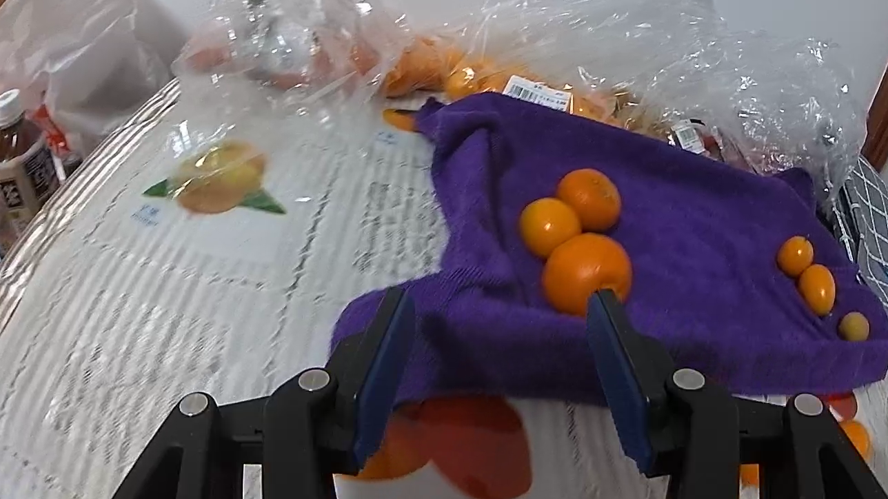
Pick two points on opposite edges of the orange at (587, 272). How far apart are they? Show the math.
Physical span: about 4.3 cm
Endpoints: (542, 288), (629, 258)
Span in pixels = sqrt((629 - 542)^2 + (288 - 258)^2) = 92 px
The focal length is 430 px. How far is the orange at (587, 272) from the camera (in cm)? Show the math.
Distance from the camera = focal length * physical span / span in pixels = 430 * 4.3 / 92 = 20.1 cm
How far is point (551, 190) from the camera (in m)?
0.292
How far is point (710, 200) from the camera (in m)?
0.351
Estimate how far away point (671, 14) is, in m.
0.409
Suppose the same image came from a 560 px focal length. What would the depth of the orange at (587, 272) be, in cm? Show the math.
Distance from the camera = focal length * physical span / span in pixels = 560 * 4.3 / 92 = 26.2 cm
